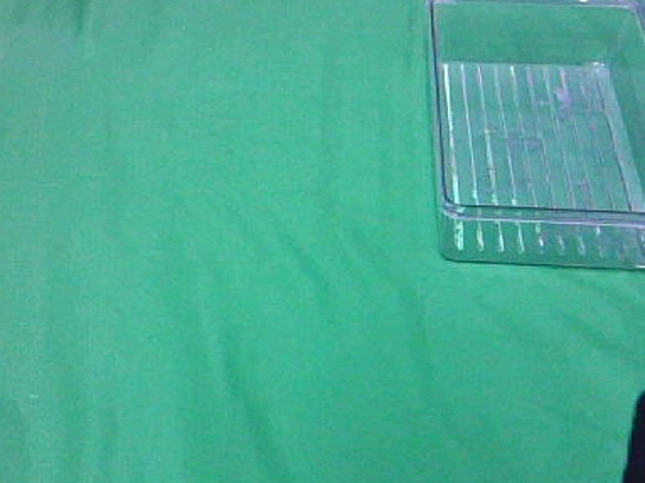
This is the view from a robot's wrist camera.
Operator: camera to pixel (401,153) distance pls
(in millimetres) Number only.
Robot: 511
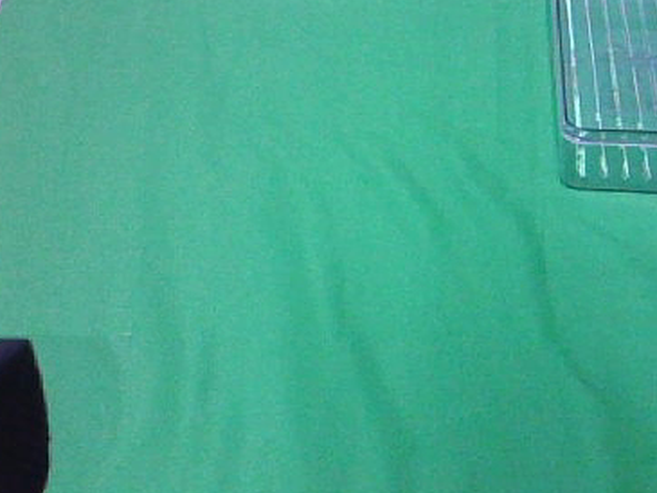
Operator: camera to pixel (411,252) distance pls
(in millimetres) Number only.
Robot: 430
